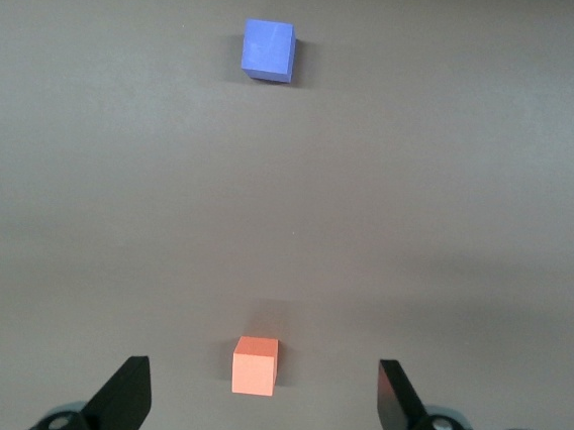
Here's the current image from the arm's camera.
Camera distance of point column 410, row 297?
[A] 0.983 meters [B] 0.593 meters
B
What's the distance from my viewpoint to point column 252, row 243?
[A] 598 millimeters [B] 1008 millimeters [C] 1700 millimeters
A
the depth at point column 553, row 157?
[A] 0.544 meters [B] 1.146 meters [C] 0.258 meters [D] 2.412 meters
A
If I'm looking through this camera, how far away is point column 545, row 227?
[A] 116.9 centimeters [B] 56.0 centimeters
B
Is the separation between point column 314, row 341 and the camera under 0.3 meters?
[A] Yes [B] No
B
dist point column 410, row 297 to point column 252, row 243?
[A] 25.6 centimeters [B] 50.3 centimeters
A
